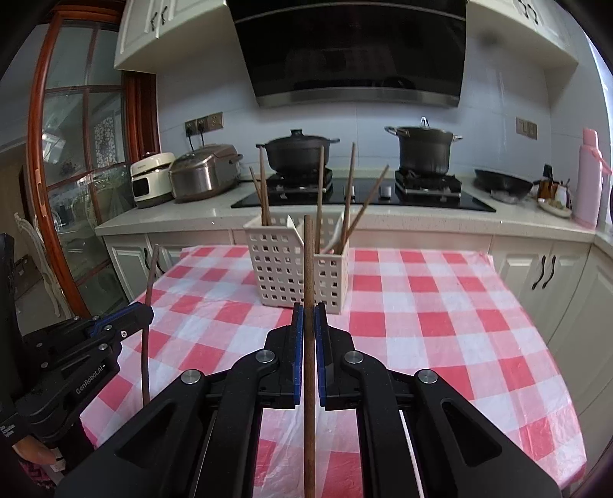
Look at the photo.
So how far away from us is the surface at (497,325) in this picture? A rough figure will do.
29 centimeters
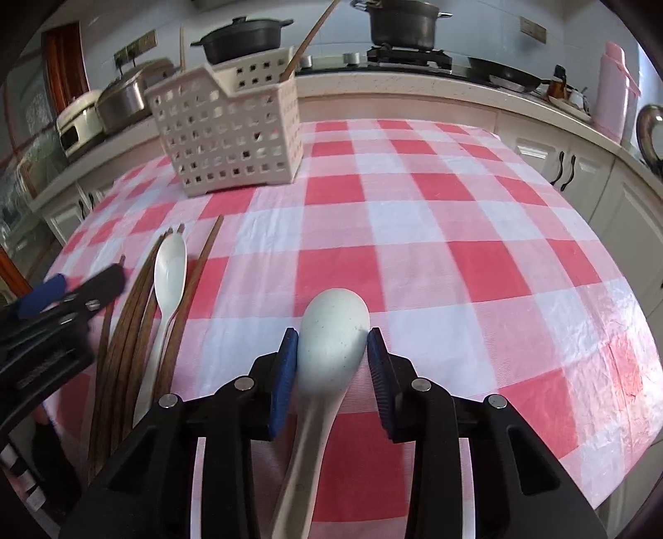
So how far away from us is the surface at (180,259) in this picture? A rough figure will do.
17 centimeters
